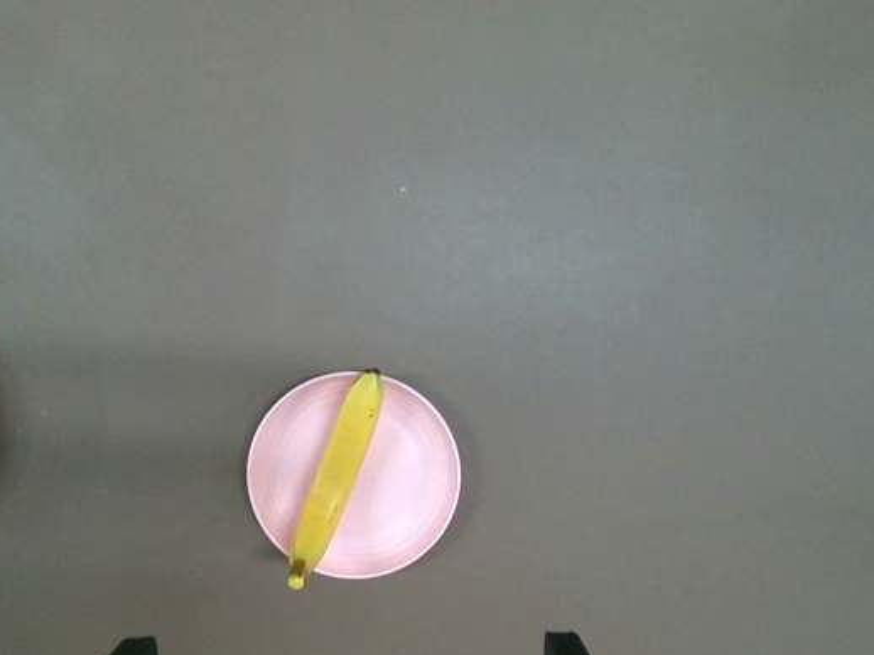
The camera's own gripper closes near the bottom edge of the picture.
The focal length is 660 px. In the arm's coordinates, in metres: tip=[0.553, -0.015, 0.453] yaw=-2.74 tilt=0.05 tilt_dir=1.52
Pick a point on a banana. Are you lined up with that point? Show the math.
Banana: at (334, 480)
Spot straight below the gripper: (389, 396)
Offset right in the image ≈ -0.049 m
Offset up in the image ≈ -0.073 m
Image right, in the arm's axes = (cos(yaw), sin(yaw)) = (cos(-2.74), sin(-2.74)) = (-0.920, -0.391)
Image up, in the arm's axes = (-sin(yaw), cos(yaw)) = (0.391, -0.920)
Move = offset right * image right + offset up * image up = -0.049 * (-0.920, -0.391) + (-0.073) * (0.391, -0.920) = (0.017, 0.086) m
New position = tip + move = (0.553, -0.015) + (0.017, 0.086) = (0.570, 0.071) m
Length of the move = sqrt(0.017^2 + 0.086^2) = 0.088 m
Lined up (within 0.02 m)? 0.088 >= 0.02, so no
